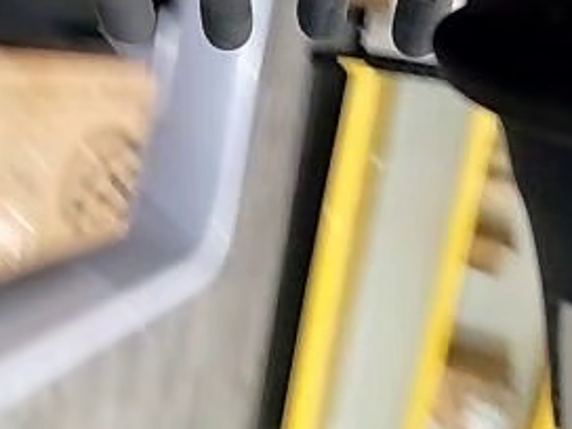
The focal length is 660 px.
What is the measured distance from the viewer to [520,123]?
0.060m

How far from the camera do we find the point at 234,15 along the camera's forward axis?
0.588 feet

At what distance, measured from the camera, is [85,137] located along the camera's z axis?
41.5cm

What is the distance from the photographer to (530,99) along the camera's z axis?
5.7 cm

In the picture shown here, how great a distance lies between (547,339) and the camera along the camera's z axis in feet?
0.242

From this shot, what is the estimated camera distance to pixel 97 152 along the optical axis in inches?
16.87

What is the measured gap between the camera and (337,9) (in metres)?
0.182
